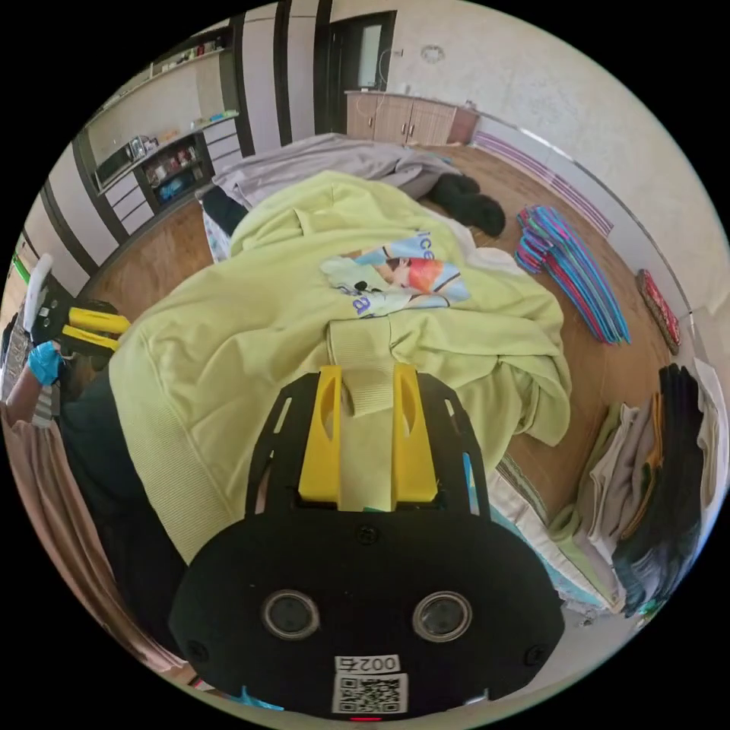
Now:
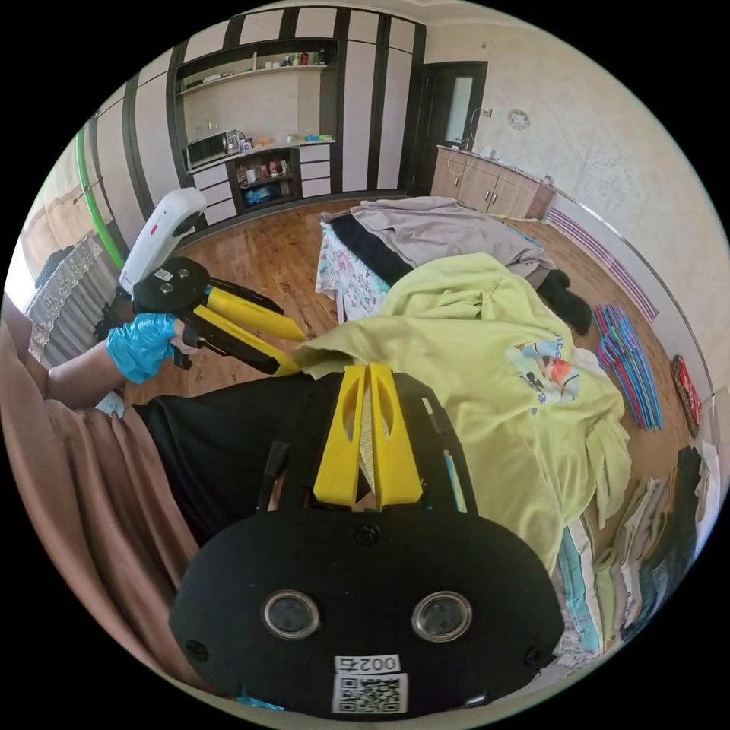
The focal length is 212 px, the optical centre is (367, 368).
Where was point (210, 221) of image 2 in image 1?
[130, 231]
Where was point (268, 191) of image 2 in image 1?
[181, 181]
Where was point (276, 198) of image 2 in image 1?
[190, 186]
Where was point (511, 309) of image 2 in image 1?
[353, 217]
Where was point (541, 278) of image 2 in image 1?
[429, 184]
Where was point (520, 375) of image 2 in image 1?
[340, 286]
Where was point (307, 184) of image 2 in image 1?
[218, 162]
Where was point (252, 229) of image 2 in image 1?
[171, 223]
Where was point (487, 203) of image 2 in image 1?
[404, 136]
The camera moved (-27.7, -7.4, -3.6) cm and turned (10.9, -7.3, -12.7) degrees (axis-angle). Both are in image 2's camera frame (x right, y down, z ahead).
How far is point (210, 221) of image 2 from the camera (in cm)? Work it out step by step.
Same point in image 1: (130, 231)
Lens distortion: too large to triangulate
Depth ~ 211.7 cm
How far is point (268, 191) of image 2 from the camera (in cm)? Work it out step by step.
Same point in image 1: (181, 181)
Lens distortion: too large to triangulate
Depth ~ 241.6 cm
